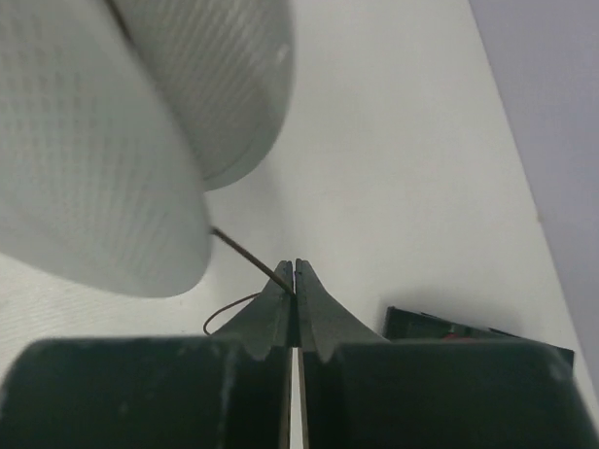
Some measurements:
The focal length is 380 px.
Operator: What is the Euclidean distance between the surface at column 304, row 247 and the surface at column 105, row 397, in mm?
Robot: 368 mm.
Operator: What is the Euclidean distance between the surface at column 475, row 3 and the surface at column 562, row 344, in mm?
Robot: 431 mm.
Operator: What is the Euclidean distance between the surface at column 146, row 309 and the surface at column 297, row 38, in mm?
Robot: 324 mm.
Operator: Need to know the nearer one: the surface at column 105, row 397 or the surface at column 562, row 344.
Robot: The surface at column 105, row 397.
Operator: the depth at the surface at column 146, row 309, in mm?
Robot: 359 mm.
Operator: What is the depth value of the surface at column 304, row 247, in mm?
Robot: 398 mm.
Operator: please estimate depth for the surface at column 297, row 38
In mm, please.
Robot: 415 mm.
